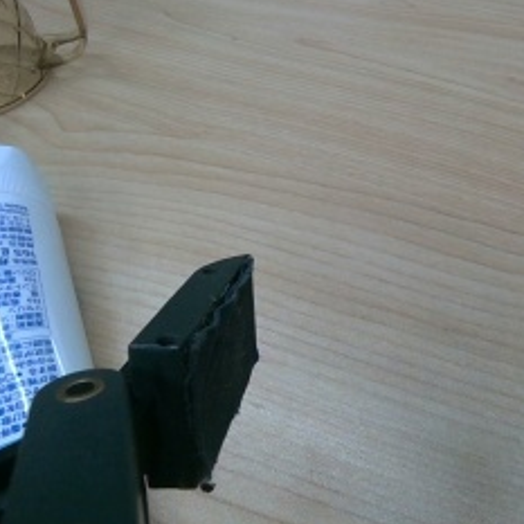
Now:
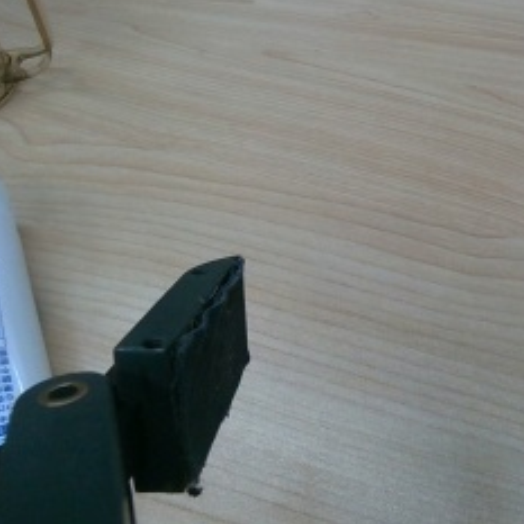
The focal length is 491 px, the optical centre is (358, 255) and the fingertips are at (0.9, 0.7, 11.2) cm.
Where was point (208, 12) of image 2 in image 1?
out of view
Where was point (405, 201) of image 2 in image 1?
[443, 196]
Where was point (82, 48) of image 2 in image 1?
[116, 34]
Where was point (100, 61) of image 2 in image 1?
[133, 48]
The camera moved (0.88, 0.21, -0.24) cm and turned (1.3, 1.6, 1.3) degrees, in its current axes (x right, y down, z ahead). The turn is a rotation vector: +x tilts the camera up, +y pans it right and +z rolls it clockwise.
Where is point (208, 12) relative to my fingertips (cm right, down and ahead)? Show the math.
In image 1: out of view, so can't triangulate
Depth ~ 30.4 cm
Right of the camera ~ -9.4 cm
Down from the camera ~ -15.2 cm
From the fingertips = (right, down, depth) - fingertips = (-9.4, -15.2, 30.4) - (0.9, 0.7, 11.2) = (-10.3, -15.9, 19.2) cm
Between the fingers? no
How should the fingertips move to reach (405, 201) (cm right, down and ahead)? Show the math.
In image 1: (443, 196)
Lens distortion: small
Without the rotation = (443, 196) rotated by (-1.3, -1.6, -1.3) degrees = (428, 206)
Shift in x = 428 - 405 = 23 px
Pixels from centre = 428 - 358 = 70 px
Depth = (focal length * move right - pixels from centre * move ahead) / shift = (491 * 0.88 - 70 * (-0.24)) / 23 = (432.08 - (-16.8)) / 23 = 448.88 / 23 = 19.5 cm
Right of the camera = (x - centre x) * depth / focal length = (405 - 358) * 19.5 / 491 = 1.9 cm
Down from the camera = (y - centre y) * depth / focal length = (201 - 255) * 19.5 / 491 = -2.1 cm
From the fingertips = (right, down, depth) - fingertips = (1.9, -2.1, 19.5) - (0.9, 0.7, 11.2) = (1.0, -2.8, 8.3) cm
Between the fingers? no
